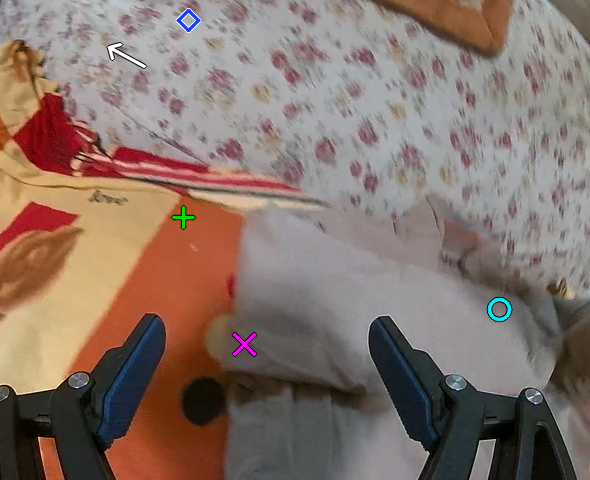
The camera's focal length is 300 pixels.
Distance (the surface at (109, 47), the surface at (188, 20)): 12 cm
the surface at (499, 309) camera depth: 28 cm
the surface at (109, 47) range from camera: 31 cm
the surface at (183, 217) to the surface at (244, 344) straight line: 17 cm
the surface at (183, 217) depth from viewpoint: 30 cm
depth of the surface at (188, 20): 33 cm
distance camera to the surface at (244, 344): 18 cm
